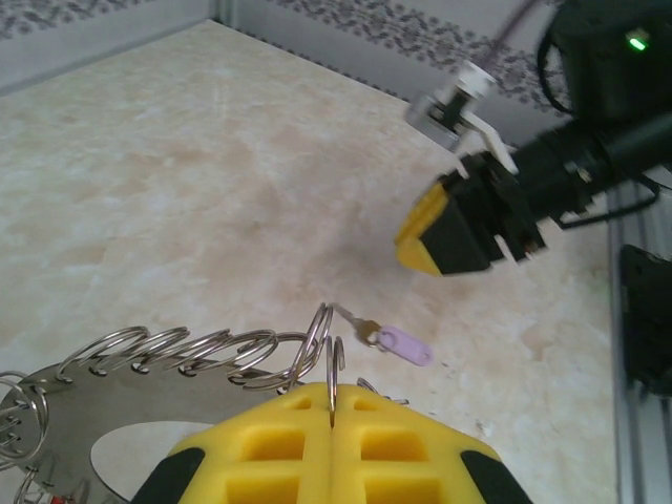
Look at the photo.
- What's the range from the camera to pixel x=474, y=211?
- The depth is 28.2 cm.
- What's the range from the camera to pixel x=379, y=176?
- The depth is 50.7 cm.
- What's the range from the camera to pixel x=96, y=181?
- The depth is 40.7 cm.
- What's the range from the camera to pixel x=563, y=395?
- The depth is 34.8 cm.
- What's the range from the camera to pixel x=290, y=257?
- The depth is 39.2 cm.
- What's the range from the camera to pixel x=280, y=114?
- The depth is 55.8 cm.
